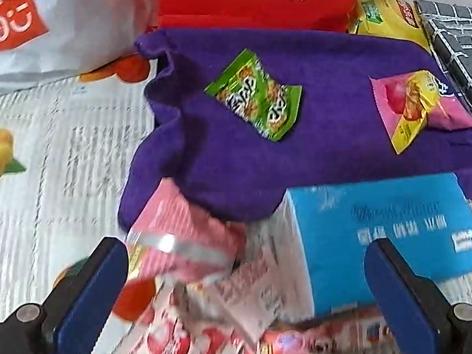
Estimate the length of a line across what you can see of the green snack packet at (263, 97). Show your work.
Actual size ≈ 8.2 cm
Edges: (226, 68), (295, 122)
Size in pixels = √((295 - 226)² + (122 - 68)²) = 88 px
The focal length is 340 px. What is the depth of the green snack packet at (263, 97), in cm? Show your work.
Distance from the camera = focal length · actual size / size in pixels = 340 · 8.2 / 88 = 31.7 cm
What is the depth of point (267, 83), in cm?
29.6
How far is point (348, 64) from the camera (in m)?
0.395
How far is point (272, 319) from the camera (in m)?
0.204
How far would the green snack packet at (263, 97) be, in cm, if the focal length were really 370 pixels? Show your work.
Distance from the camera = focal length · actual size / size in pixels = 370 · 8.2 / 88 = 34.5 cm
